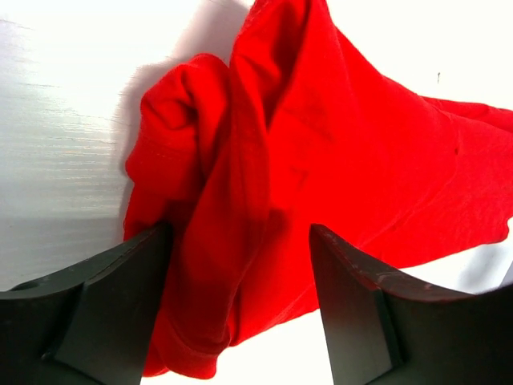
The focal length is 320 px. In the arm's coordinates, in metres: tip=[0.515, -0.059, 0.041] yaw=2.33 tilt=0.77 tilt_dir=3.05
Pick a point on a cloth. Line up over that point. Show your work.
Cloth: pixel (276, 142)
Going straight down, the gripper lands at: (215, 213)
Offset right in the image: about 0.011 m
Offset up in the image: about 0.043 m
Image right, in the arm's axes = (cos(yaw), sin(yaw)) = (cos(2.33), sin(2.33)) = (-0.688, 0.725)
Image up, in the arm's axes = (-sin(yaw), cos(yaw)) = (-0.725, -0.688)
Move = offset right * image right + offset up * image up = 0.011 * (-0.688, 0.725) + 0.043 * (-0.725, -0.688) = (-0.039, -0.022) m
Goal = tip + move = (0.515, -0.059) + (-0.039, -0.022) = (0.476, -0.081) m
Length of the move = sqrt((-0.039)^2 + (-0.022)^2) = 0.045 m
Already lined up (within 0.02 m)? 0.045 >= 0.02, so no
